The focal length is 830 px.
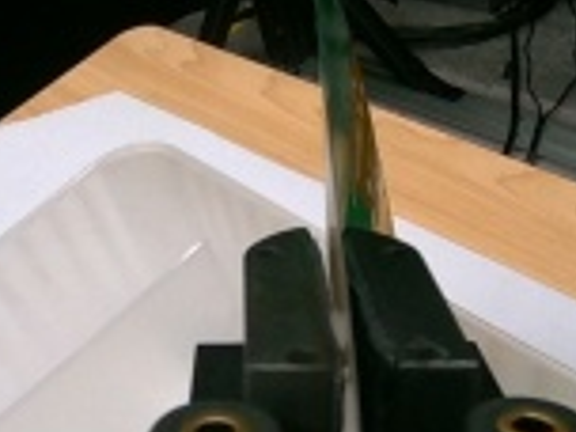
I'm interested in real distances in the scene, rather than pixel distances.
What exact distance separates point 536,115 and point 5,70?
35.06 inches

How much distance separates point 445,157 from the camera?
0.43 m

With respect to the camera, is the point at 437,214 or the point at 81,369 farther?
the point at 437,214

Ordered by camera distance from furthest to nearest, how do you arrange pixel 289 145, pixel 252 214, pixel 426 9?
pixel 426 9 > pixel 289 145 > pixel 252 214

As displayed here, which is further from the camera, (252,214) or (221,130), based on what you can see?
(221,130)

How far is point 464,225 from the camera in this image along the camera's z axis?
39.9cm

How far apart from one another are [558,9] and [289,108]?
1.31m

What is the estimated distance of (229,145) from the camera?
0.46 meters

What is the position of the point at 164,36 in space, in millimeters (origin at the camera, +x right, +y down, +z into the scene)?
(-87, -127, 582)

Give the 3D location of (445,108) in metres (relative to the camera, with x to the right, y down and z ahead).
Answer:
(0.285, -0.196, 1.522)

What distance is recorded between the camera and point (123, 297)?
334mm

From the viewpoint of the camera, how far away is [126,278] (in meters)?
0.33

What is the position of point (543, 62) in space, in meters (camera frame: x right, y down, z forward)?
(0.468, -0.282, 1.540)

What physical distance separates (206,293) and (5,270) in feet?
0.24

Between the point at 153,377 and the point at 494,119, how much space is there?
125.3 centimetres

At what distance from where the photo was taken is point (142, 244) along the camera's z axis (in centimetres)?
33.2

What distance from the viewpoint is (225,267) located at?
12.54 inches

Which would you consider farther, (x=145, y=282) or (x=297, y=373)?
(x=145, y=282)

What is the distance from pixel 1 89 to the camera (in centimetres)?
129.6

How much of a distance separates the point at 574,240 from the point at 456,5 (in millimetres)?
1435

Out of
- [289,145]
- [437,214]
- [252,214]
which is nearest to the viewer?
[252,214]

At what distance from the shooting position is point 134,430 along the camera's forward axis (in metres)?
0.32

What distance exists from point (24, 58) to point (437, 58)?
0.79m
